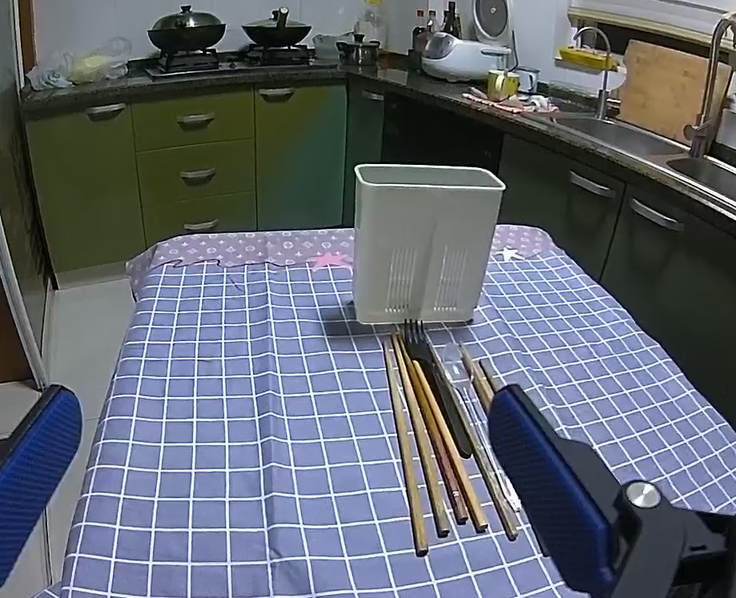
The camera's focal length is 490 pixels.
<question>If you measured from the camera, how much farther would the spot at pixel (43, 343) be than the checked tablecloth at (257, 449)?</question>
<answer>39.9 inches.</answer>
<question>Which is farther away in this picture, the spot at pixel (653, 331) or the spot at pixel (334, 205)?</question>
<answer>The spot at pixel (334, 205).</answer>
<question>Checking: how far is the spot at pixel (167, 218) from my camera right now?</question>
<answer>72.0 inches.</answer>
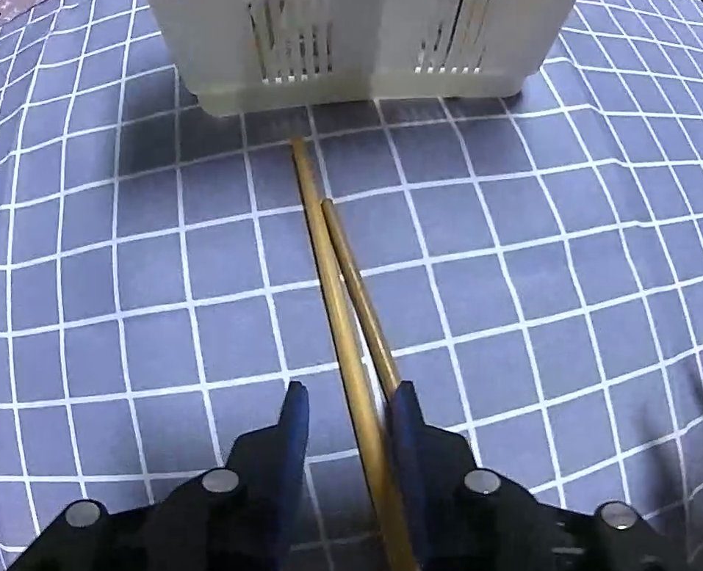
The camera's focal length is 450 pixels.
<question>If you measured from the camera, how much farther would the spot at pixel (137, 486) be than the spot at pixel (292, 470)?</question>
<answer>1.6 inches.</answer>
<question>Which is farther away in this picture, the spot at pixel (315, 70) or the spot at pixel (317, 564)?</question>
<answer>The spot at pixel (315, 70).</answer>
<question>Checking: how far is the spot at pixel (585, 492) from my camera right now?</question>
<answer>5.1 inches.</answer>
